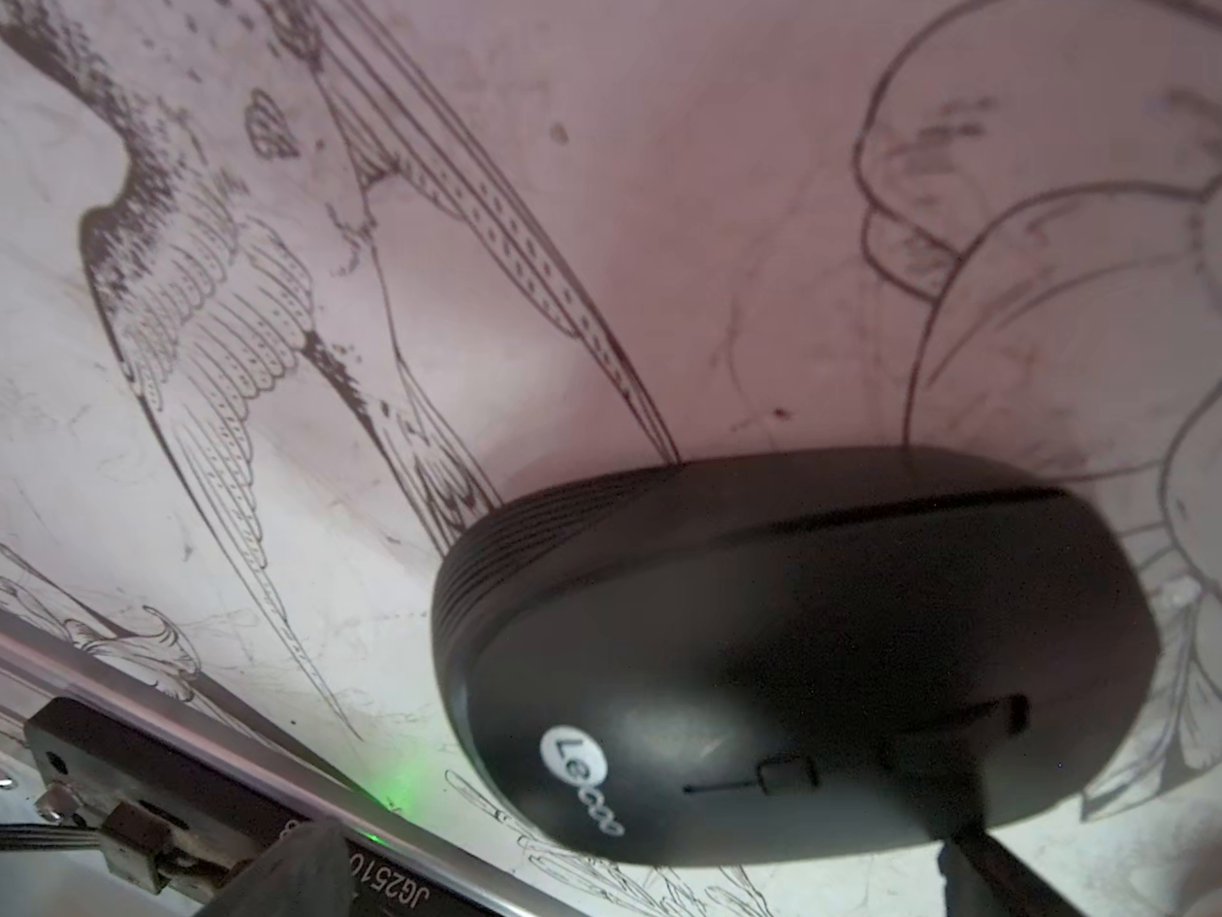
Can you tell whether the black mouse @ column 787, row 656 is broader than 3 centimetres?
1: Yes 2: No
1
How long is the black mouse @ column 787, row 656?
1: 9.1 centimetres 2: 4.8 centimetres
1
